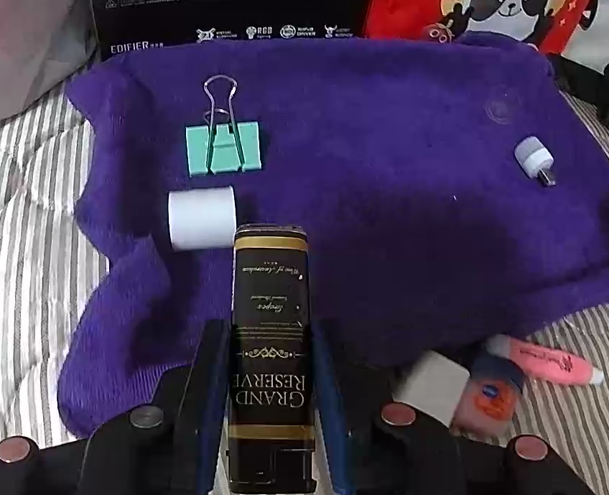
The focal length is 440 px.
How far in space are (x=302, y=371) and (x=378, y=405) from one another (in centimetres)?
3.6

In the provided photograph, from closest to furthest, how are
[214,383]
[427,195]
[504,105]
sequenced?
[214,383] → [427,195] → [504,105]

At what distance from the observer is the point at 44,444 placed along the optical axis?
15.9 centimetres

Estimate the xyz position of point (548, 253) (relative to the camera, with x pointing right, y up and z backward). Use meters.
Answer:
(0.156, -0.006, -0.251)

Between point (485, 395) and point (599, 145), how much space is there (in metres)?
0.22

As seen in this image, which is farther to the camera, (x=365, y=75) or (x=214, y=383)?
(x=365, y=75)

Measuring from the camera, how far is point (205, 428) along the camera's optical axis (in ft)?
0.26

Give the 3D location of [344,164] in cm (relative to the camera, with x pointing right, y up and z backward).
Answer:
(2.4, 5.0, -26.2)

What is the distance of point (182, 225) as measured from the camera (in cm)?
19.5

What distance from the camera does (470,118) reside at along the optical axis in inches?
12.13

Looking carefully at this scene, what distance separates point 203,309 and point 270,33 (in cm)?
21.9

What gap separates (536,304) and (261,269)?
170 mm

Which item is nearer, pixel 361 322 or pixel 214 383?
pixel 214 383

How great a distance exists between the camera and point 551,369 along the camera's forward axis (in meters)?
0.20

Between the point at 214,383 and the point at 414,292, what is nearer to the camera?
the point at 214,383

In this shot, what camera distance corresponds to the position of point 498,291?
231 millimetres

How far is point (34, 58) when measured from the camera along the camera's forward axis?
0.750 feet

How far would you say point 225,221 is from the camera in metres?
0.20

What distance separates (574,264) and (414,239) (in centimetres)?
11.8

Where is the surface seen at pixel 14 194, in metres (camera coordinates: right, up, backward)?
(-0.174, 0.030, -0.223)

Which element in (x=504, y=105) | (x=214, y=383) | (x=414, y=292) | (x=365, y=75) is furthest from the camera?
(x=504, y=105)

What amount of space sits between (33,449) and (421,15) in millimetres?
351

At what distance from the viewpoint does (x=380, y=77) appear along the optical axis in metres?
0.30
